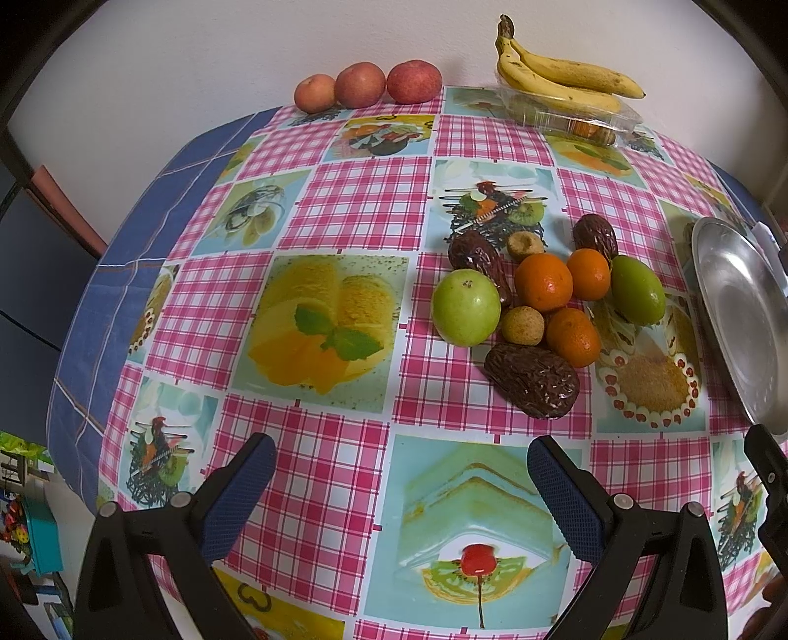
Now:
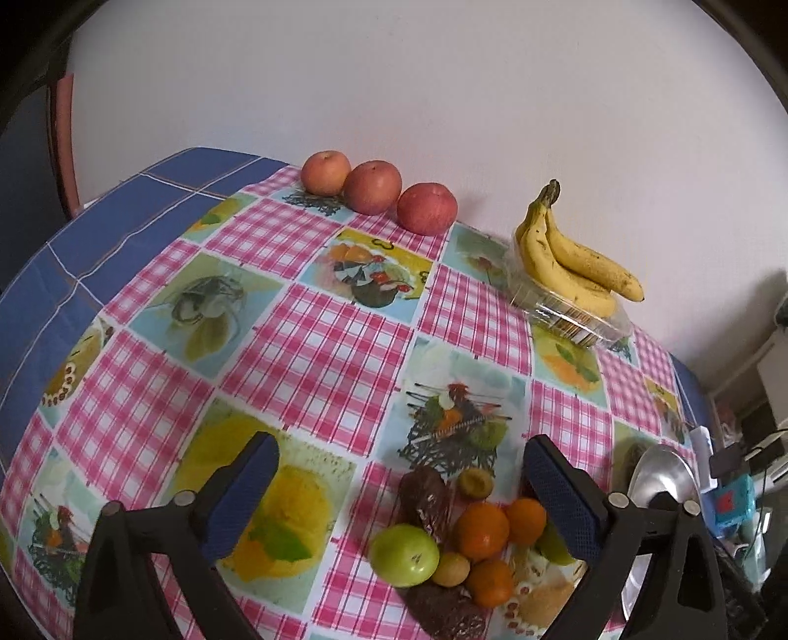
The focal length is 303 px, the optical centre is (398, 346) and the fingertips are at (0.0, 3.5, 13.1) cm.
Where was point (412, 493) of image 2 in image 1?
[460, 249]
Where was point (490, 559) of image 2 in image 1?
[562, 307]
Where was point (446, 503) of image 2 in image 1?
[504, 271]
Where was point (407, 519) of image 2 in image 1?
[459, 268]
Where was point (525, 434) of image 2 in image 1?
[565, 209]
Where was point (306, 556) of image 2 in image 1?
[377, 348]
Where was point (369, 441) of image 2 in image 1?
[416, 238]
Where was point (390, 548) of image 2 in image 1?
[442, 290]
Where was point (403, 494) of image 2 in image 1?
[451, 257]
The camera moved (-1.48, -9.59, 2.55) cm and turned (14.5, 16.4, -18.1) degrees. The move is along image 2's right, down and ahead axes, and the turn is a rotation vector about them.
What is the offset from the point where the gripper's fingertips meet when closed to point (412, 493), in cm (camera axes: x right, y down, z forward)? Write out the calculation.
Same point in image 1: (460, 249)
Lens distortion: too large to triangulate
Depth by eye ≈ 16.9 cm
Right of the camera ≈ 0.9 cm
Down from the camera ≈ 9.0 cm
Offset = (right, down, depth) - fingertips = (0.9, 9.0, 16.9) - (0.0, 3.5, 13.1) = (0.9, 5.5, 3.8) cm
Between the fingers? no
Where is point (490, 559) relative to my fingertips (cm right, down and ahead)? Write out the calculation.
Same point in image 1: (562, 307)
Lens distortion: too large to triangulate
Depth by eye ≈ 15.7 cm
Right of the camera ≈ 6.0 cm
Down from the camera ≈ 14.1 cm
Offset = (right, down, depth) - fingertips = (6.0, 14.1, 15.7) - (0.0, 3.5, 13.1) = (6.0, 10.6, 2.6) cm
Between the fingers? no
